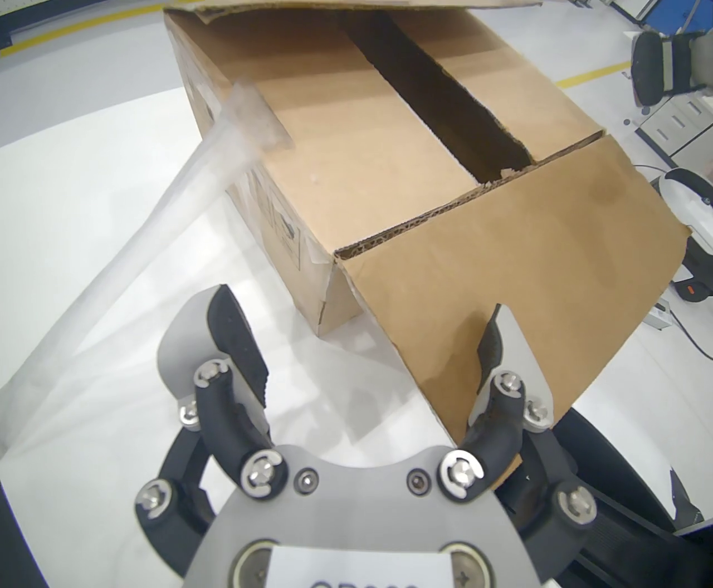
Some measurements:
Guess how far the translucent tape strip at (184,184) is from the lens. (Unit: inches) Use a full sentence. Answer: The distance from the camera to the translucent tape strip at (184,184) is 5.7 inches.
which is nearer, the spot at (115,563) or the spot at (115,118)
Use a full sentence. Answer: Weighing the spot at (115,563) against the spot at (115,118) for camera distance, the nearer is the spot at (115,563).
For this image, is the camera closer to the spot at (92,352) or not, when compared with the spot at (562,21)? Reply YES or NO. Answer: YES.
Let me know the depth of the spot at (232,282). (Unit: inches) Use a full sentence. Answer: The spot at (232,282) has a depth from the camera of 10.7 inches.
